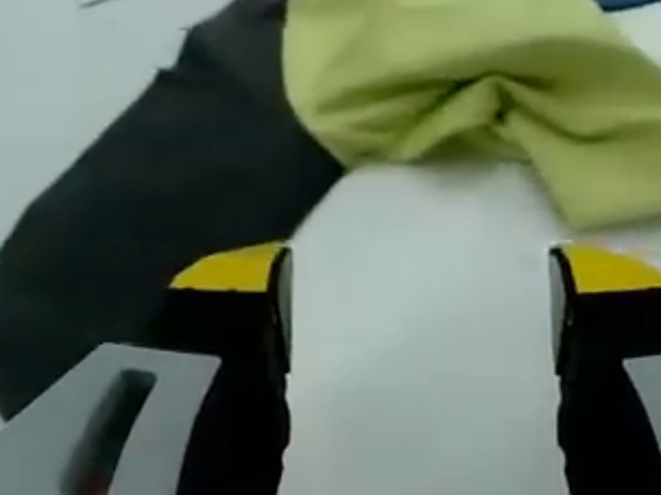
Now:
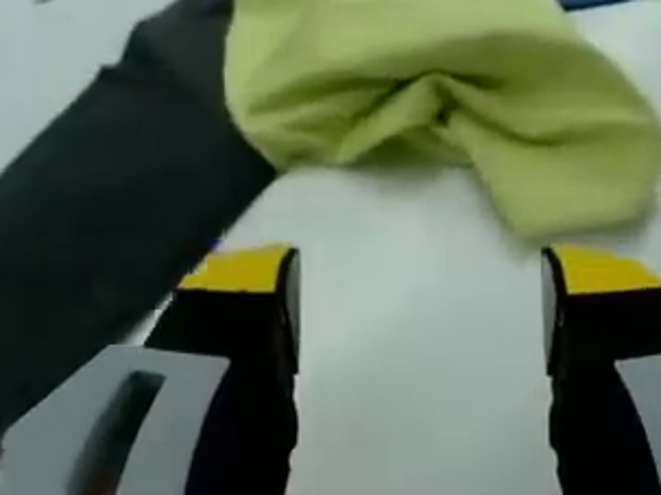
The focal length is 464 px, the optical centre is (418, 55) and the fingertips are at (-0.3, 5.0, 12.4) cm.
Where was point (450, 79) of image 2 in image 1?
[508, 80]
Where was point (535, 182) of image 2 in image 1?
[588, 176]
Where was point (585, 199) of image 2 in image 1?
[632, 193]
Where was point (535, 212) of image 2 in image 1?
[588, 205]
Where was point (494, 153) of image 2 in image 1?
[548, 150]
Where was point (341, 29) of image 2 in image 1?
[404, 33]
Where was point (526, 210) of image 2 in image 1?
[580, 203]
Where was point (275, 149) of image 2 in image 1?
[343, 147]
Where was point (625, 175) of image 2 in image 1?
out of view
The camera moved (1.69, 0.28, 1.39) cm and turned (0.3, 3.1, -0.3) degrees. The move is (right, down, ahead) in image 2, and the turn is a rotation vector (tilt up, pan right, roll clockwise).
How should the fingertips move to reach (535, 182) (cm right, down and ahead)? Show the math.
Match in image 1: (588, 176)
Lens distortion: too large to triangulate
Depth ≈ 19.0 cm
Right of the camera ≈ 5.1 cm
Down from the camera ≈ 5.5 cm
From the fingertips = (right, down, depth) - fingertips = (5.1, 5.5, 19.0) - (-0.3, 5.0, 12.4) = (5.4, 0.5, 6.6) cm
Between the fingers? no
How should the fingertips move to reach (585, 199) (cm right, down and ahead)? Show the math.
Match in image 1: (632, 193)
Lens distortion: too large to triangulate
Depth ≈ 18.6 cm
Right of the camera ≈ 7.3 cm
Down from the camera ≈ 6.3 cm
From the fingertips = (right, down, depth) - fingertips = (7.3, 6.3, 18.6) - (-0.3, 5.0, 12.4) = (7.6, 1.3, 6.2) cm
Between the fingers? no
